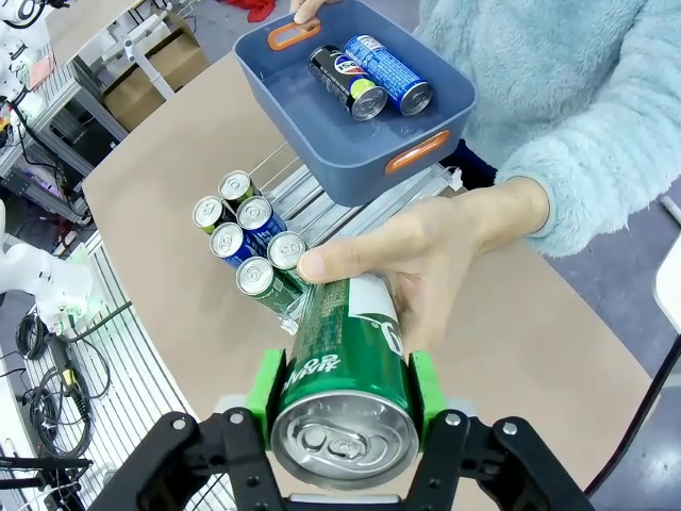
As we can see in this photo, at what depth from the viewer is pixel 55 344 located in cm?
78.4

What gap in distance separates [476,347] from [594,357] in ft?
0.656

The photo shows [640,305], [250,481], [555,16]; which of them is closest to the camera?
[250,481]

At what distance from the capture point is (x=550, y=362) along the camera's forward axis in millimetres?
506

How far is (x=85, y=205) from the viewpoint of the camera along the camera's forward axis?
1.827 m

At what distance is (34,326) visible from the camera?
0.862 metres

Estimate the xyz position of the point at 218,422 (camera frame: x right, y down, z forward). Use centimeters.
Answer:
(-3.5, 4.6, 10.1)

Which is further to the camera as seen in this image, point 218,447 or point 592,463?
point 592,463

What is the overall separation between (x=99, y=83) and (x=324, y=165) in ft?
7.922

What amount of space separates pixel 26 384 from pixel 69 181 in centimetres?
139.2

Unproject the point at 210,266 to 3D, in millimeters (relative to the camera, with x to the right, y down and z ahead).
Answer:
(-234, 2, 665)

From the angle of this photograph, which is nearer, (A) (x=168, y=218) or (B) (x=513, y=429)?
(B) (x=513, y=429)

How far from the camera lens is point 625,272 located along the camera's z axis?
1.339 meters

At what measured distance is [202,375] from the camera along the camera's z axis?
0.604 meters

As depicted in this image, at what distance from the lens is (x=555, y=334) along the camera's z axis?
51.7 cm

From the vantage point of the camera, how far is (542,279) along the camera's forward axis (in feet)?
1.798

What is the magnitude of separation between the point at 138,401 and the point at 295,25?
0.809 meters

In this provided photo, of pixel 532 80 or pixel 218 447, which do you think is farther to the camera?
pixel 532 80

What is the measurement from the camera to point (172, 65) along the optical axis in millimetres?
1695

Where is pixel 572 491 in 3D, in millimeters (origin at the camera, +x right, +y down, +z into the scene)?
(57, 55, 69)

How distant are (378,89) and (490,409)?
46.0 centimetres

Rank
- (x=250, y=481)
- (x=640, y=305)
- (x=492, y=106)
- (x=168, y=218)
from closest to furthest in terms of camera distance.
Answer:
(x=250, y=481) → (x=492, y=106) → (x=168, y=218) → (x=640, y=305)

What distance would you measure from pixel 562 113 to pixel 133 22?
3326 millimetres
